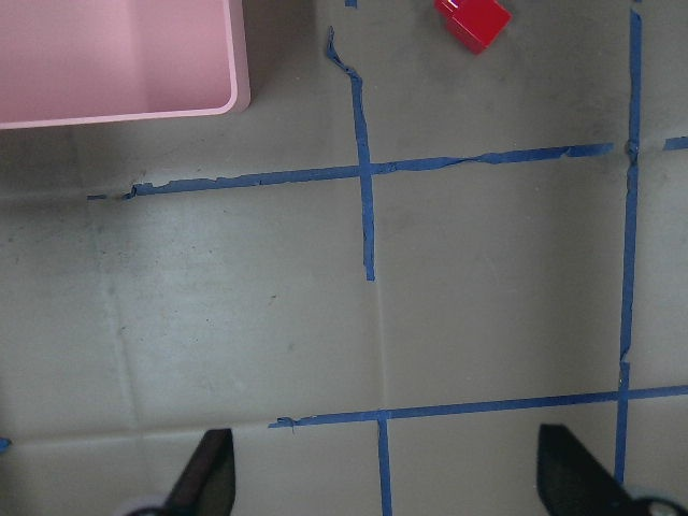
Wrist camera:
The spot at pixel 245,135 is 0.0 inches above the table.
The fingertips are 11.8 inches off the table.
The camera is 17.5 inches above the table.
